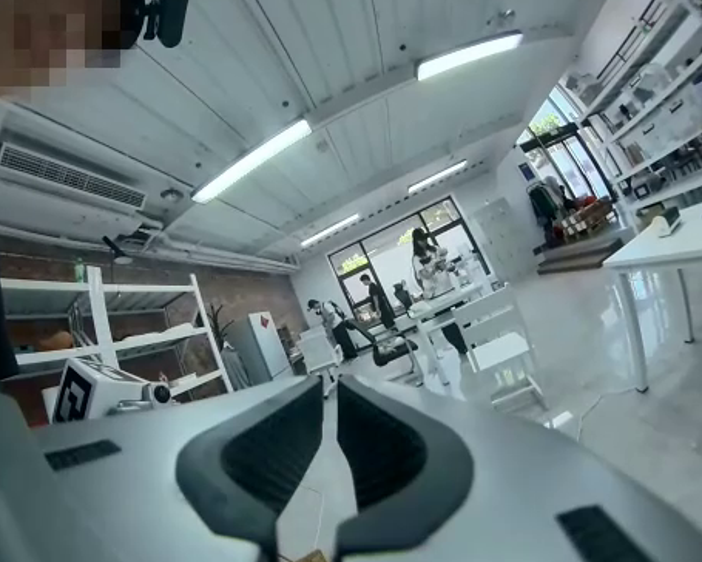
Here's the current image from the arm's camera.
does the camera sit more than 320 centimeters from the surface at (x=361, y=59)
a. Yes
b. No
b. No
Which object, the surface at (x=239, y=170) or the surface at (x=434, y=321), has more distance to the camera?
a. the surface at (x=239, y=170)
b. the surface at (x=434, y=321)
b. the surface at (x=434, y=321)
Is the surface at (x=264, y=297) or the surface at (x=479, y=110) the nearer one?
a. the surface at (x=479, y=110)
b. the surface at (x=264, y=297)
a. the surface at (x=479, y=110)
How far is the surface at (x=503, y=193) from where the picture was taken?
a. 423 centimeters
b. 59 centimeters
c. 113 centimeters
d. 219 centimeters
a. 423 centimeters
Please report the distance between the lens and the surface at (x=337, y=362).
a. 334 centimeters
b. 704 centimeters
a. 334 centimeters
